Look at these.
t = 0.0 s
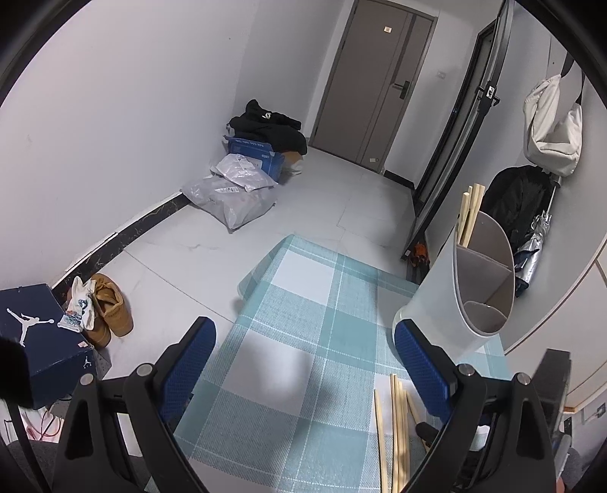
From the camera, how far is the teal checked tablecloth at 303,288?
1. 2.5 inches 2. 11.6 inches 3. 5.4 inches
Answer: 2
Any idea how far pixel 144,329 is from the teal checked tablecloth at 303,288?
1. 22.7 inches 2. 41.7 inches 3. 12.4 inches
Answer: 1
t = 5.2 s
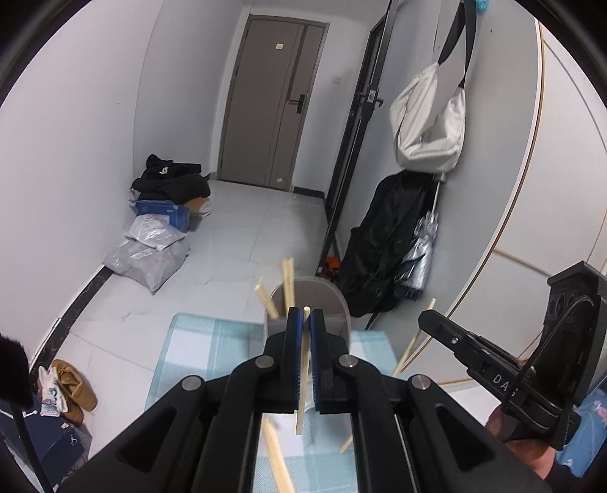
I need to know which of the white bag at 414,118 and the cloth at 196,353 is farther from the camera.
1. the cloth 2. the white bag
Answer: 2
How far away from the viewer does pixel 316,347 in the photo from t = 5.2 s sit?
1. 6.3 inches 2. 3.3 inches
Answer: 2
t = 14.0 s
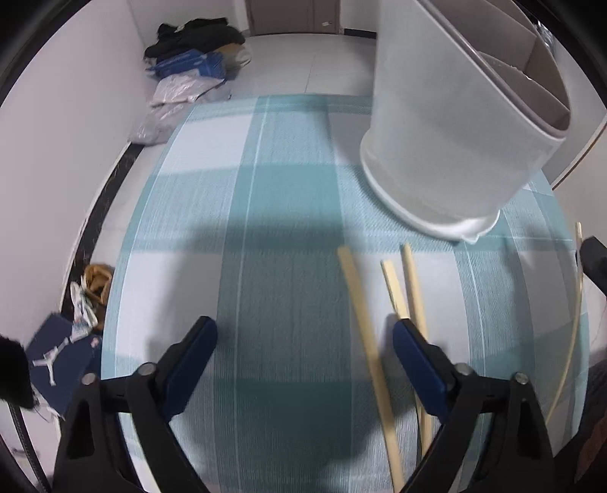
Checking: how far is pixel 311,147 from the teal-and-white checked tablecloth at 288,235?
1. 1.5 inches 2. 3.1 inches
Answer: 2
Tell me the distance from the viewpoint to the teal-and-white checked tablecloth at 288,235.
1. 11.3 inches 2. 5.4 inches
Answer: 2
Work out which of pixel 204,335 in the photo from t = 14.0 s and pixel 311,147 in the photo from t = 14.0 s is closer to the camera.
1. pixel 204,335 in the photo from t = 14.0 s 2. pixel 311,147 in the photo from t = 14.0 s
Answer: 1
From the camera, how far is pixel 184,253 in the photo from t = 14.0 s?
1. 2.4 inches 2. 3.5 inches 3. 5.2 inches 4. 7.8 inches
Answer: 3
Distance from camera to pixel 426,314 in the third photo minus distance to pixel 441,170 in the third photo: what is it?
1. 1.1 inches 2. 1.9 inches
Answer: 1
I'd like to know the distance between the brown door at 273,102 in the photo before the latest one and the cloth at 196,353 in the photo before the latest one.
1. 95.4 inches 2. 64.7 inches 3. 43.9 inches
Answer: 1
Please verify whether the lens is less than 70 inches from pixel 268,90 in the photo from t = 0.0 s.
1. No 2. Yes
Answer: 2
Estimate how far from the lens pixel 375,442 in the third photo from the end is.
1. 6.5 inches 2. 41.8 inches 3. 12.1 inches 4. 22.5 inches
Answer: 1
